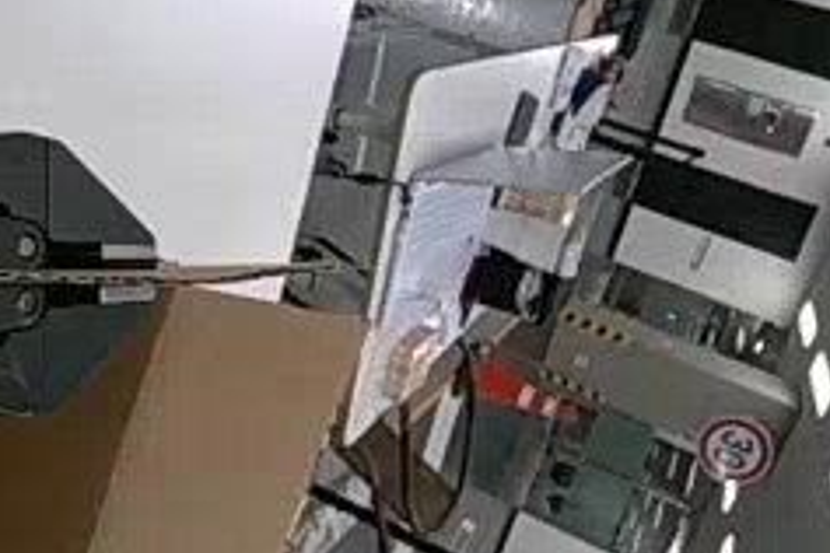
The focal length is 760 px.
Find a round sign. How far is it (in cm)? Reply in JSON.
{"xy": [733, 442], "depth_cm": 476.4}
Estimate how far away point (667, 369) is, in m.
8.100
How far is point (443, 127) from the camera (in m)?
1.075
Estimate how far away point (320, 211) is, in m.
2.434
